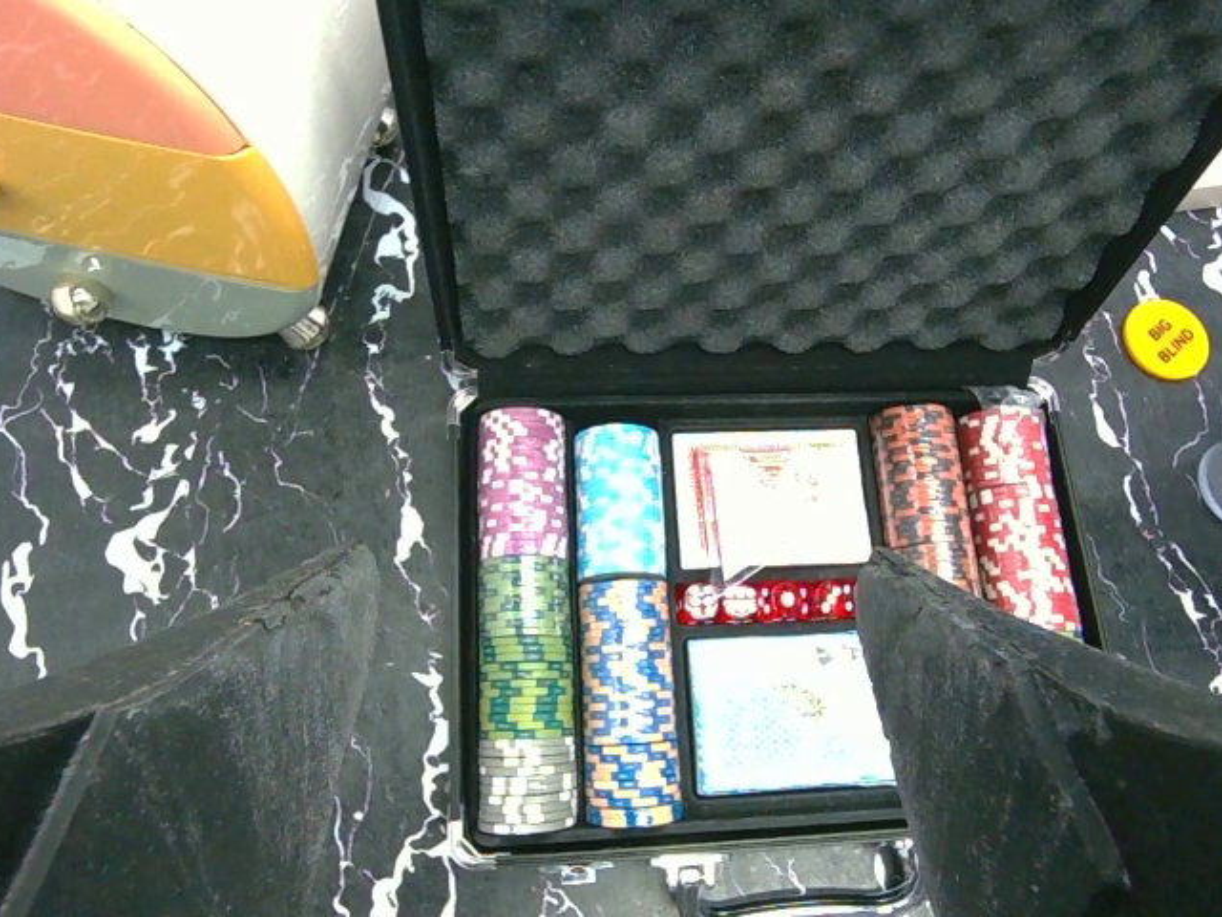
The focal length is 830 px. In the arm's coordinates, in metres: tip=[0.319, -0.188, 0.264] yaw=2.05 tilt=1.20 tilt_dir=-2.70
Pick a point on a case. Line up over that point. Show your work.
Case: at (781, 211)
Spot straight below the gripper: (573, 667)
Gap right in the picture: about 0.074 m
Gap up in the picture: about 0.168 m
Picture right, in the arm's axes = (cos(yaw), sin(yaw)) = (cos(2.05), sin(2.05)) = (-0.461, 0.887)
Picture up, in the arm's axes = (-sin(yaw), cos(yaw)) = (-0.887, -0.461)
Move = gap right * picture right + gap up * picture up = 0.074 * (-0.461, 0.887) + 0.168 * (-0.887, -0.461) = (-0.183, -0.012) m
Target = tip + move = (0.319, -0.188) + (-0.183, -0.012) = (0.136, -0.200) m
Distance to move = sqrt((-0.183)^2 + (-0.012)^2) = 0.183 m
Lined up before moving (within 0.02 m)? 0.183 >= 0.02, so no
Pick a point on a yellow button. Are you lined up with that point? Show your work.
Yellow button: at (1163, 333)
Spot straight below the gripper: (573, 667)
Gap right in the picture: about 0.327 m
Gap up in the picture: about 0.189 m
Picture right, in the arm's axes = (cos(yaw), sin(yaw)) = (cos(2.05), sin(2.05)) = (-0.461, 0.887)
Picture up, in the arm's axes = (-sin(yaw), cos(yaw)) = (-0.887, -0.461)
Move = gap right * picture right + gap up * picture up = 0.327 * (-0.461, 0.887) + 0.189 * (-0.887, -0.461) = (-0.318, 0.203) m
Target = tip + move = (0.319, -0.188) + (-0.318, 0.203) = (0.001, 0.015) m
Distance to move = sqrt((-0.318)^2 + 0.203^2) = 0.377 m
Lined up (within 0.02 m)? 0.377 >= 0.02, so no
